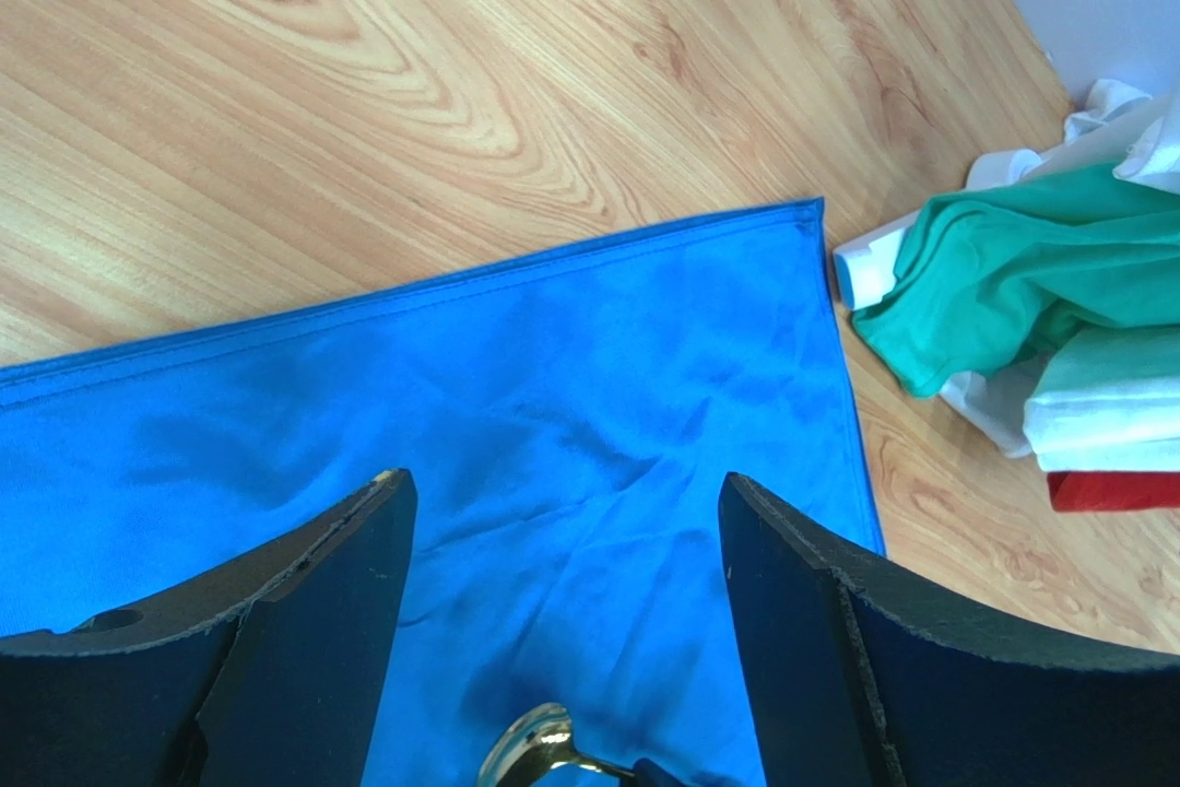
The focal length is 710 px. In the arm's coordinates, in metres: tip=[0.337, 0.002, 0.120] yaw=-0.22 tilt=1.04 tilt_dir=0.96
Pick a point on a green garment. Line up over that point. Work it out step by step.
Green garment: at (989, 304)
Where the gripper would land: (388, 466)
Error right in the image ≈ 0.343 m
Error up in the image ≈ 0.090 m
Image right, in the arm's axes = (cos(yaw), sin(yaw)) = (cos(-0.22), sin(-0.22)) = (0.976, -0.218)
Image up, in the arm's axes = (-sin(yaw), cos(yaw)) = (0.218, 0.976)
Move = error right × image right + error up × image up = 0.343 × (0.976, -0.218) + 0.090 × (0.218, 0.976) = (0.354, 0.013) m
New position = tip + move = (0.337, 0.002) + (0.354, 0.013) = (0.691, 0.015) m
Distance to move = √(0.354² + 0.013²) = 0.354 m
Lined up already (within 0.02 m)? 0.354 ≥ 0.02, so no
